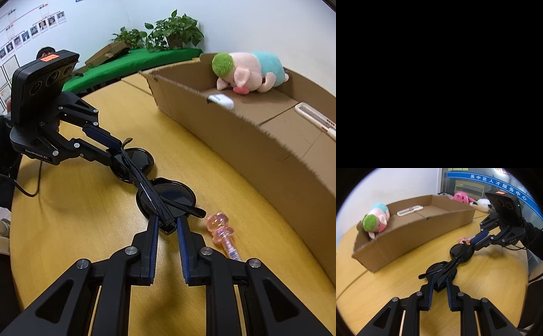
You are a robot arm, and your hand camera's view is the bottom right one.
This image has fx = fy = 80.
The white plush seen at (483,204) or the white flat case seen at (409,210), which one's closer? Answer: Looks like the white flat case.
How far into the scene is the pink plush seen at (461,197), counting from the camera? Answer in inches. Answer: Close to 20.1 inches.
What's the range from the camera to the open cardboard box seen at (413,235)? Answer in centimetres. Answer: Estimated at 16.7 centimetres.
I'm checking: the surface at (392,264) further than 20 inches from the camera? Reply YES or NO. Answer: NO
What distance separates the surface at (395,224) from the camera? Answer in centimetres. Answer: Around 27.4 centimetres.
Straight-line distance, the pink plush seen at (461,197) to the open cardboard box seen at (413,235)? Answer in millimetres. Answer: They're about 618 millimetres apart.
